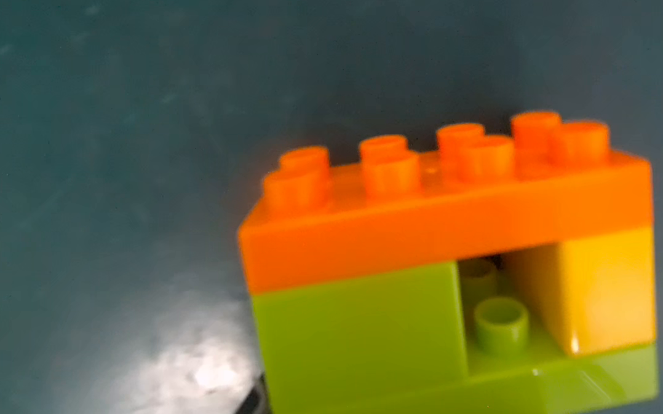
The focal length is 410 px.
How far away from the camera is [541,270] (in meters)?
0.07

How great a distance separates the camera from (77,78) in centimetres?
9.3

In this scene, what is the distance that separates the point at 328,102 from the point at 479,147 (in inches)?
1.56

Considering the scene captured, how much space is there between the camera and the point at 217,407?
0.371 ft

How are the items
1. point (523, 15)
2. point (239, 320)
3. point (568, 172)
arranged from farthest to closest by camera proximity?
point (239, 320) > point (523, 15) > point (568, 172)

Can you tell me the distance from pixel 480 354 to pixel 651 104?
0.232 feet

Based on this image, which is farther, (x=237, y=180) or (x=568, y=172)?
(x=237, y=180)

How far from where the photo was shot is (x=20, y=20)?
3.53 inches

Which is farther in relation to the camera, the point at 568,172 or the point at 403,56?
the point at 403,56

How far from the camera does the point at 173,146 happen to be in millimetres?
96

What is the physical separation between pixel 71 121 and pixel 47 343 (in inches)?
1.92

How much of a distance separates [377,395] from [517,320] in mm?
26

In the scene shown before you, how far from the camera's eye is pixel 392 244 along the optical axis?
6.2cm

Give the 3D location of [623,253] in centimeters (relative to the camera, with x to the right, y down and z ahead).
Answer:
(4.6, 0.7, 6.2)

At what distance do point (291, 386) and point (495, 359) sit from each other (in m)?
0.03

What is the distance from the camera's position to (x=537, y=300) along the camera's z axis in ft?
0.24

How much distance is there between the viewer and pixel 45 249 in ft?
0.34

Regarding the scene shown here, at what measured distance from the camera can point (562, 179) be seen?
0.06 meters

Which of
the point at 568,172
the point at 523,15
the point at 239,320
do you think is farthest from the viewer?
the point at 239,320

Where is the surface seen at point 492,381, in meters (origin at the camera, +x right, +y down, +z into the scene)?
(0.026, 0.025, 0.067)

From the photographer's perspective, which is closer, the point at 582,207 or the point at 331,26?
the point at 582,207

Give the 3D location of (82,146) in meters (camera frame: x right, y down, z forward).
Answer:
(-0.054, -0.013, 0.097)

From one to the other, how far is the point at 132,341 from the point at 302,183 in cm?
6.9
